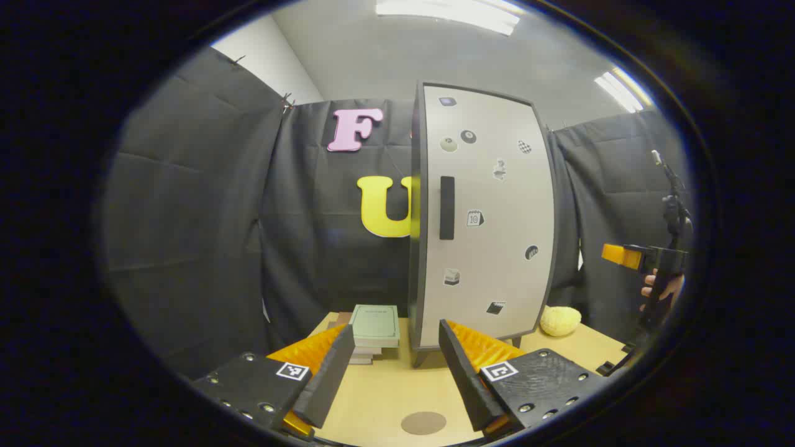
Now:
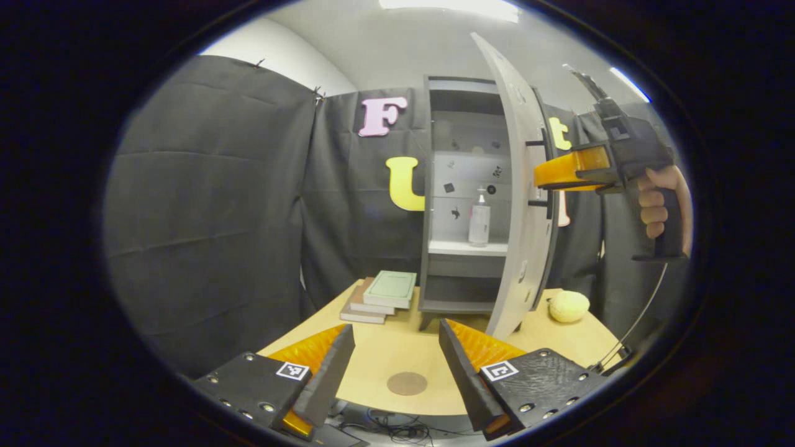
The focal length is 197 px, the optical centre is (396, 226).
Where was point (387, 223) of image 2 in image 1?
[357, 252]
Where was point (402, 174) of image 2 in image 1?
[375, 195]
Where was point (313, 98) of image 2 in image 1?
[281, 105]
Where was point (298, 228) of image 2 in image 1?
[257, 255]
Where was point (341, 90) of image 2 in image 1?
[309, 99]
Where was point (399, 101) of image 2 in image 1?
[374, 113]
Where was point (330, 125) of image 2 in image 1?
[296, 137]
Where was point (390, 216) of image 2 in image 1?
[361, 243]
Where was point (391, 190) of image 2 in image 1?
[363, 213]
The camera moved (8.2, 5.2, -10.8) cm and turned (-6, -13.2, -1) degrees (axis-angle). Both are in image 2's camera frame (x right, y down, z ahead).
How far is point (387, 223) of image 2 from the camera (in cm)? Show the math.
Same point in image 1: (357, 252)
Lens distortion: small
Corrected for the turn = (357, 252) rotated by (6, 13.2, 1) degrees = (403, 231)
Shift in x = 403 - 387 = 16 px
Pixels from centre = 403 - 396 = 7 px
Depth = (focal length * move right - pixels from centre * move ahead) / shift = (197 * 8.2 - 7 * (-10.8)) / 16 = (1615.4 - (-75.6)) / 16 = 1691 / 16 = 105.7 cm
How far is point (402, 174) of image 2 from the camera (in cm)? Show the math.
Same point in image 1: (375, 195)
Lens distortion: too large to triangulate
Depth by eye ≈ 101.6 cm
